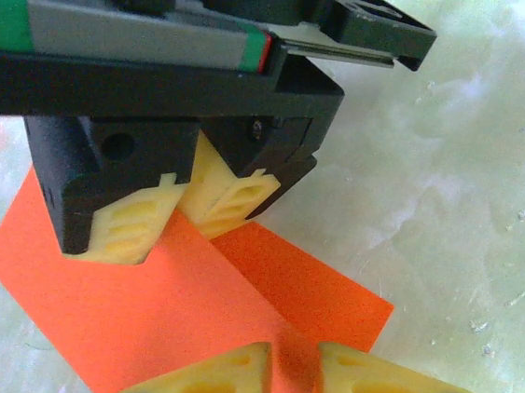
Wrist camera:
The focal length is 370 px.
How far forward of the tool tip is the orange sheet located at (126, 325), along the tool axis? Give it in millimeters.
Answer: approximately 40 mm
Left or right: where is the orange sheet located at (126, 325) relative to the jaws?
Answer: left
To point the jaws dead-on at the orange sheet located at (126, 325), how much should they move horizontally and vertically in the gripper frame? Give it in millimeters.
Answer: left 68 mm, down 37 mm
